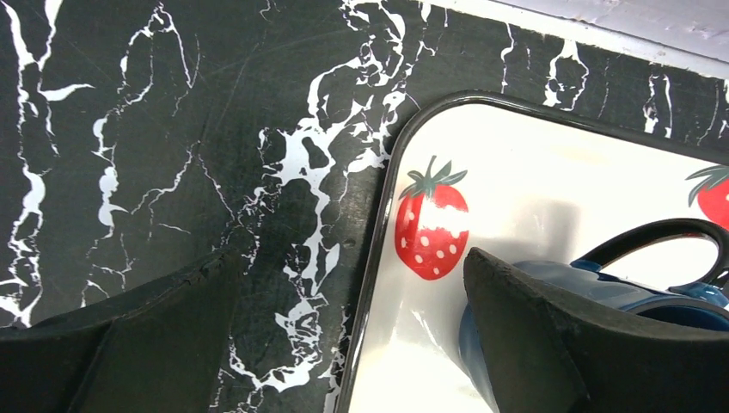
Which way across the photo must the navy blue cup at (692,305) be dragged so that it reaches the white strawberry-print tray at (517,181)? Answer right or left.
left
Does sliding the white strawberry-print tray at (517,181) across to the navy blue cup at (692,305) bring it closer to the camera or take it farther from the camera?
closer
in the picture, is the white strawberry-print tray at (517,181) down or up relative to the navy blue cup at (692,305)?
up
